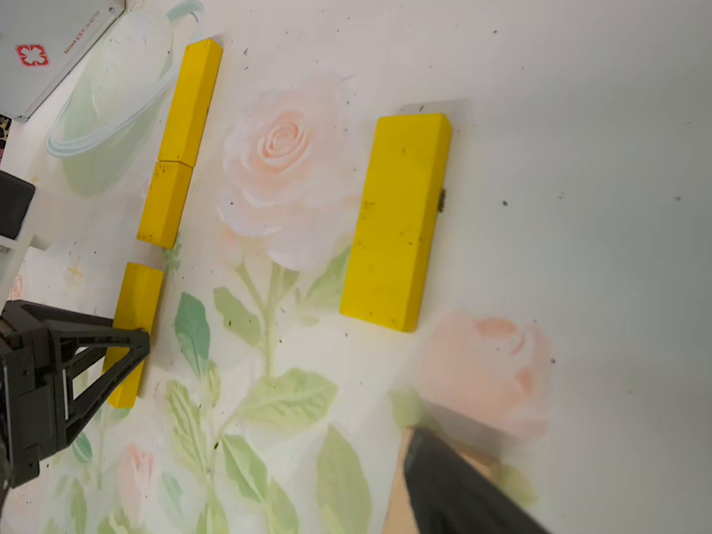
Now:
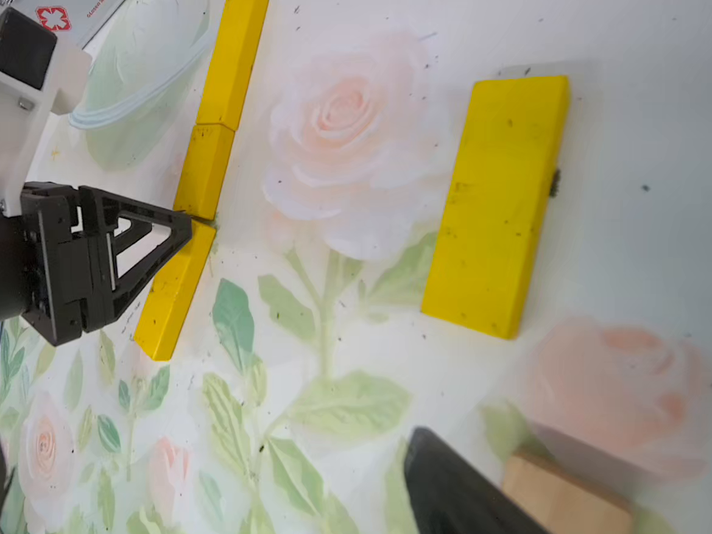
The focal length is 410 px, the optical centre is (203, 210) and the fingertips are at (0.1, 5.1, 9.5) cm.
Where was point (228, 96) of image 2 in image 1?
[185, 136]
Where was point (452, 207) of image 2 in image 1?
[362, 222]
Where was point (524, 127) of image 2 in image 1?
[414, 155]
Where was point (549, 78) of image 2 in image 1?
[431, 115]
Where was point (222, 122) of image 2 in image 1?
[180, 160]
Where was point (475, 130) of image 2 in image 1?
[378, 158]
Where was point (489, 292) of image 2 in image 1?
[390, 293]
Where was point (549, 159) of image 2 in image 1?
[434, 181]
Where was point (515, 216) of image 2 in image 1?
[408, 228]
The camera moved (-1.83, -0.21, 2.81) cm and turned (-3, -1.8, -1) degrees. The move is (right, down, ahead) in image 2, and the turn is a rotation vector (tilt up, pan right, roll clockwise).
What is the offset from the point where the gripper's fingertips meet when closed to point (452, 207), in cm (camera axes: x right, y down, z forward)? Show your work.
Same point in image 1: (362, 222)
Lens distortion: small
Without the rotation = (362, 222) rotated by (3, 1.8, 1) degrees = (377, 203)
Shift in x = 377 - 452 = -75 px
Pixels from centre = 377 - 203 = 174 px
Depth = (focal length * move right - pixels from centre * move ahead) / shift = (410 * (-1.83) - 174 * 2.81) / (-75) = (-750.3 - 488.94) / (-75) = -1239.24 / (-75) = 16.5 cm
Right of the camera = (x - centre x) * depth / focal length = (452 - 203) * 16.5 / 410 = 10.0 cm
Down from the camera = (y - centre y) * depth / focal length = (207 - 210) * 16.5 / 410 = -0.1 cm
Offset = (right, down, depth) - fingertips = (10.0, -0.1, 16.5) - (0.1, 5.1, 9.5) = (9.9, -5.2, 7.0) cm
Between the fingers? no
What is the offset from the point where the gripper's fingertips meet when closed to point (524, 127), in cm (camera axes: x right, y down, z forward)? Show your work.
Same point in image 1: (414, 155)
Lens distortion: small
Without the rotation = (414, 155) rotated by (3, 1.8, 1) degrees = (434, 136)
Shift in x = 434 - 524 = -90 px
Pixels from centre = 434 - 203 = 231 px
Depth = (focal length * move right - pixels from centre * move ahead) / shift = (410 * (-1.83) - 231 * 2.81) / (-90) = (-750.3 - 649.11) / (-90) = -1399.41 / (-90) = 15.5 cm
Right of the camera ≈ 12.2 cm
Down from the camera ≈ -3.0 cm
Offset = (right, down, depth) - fingertips = (12.2, -3.0, 15.5) - (0.1, 5.1, 9.5) = (12.1, -8.1, 6.0) cm
Between the fingers? no
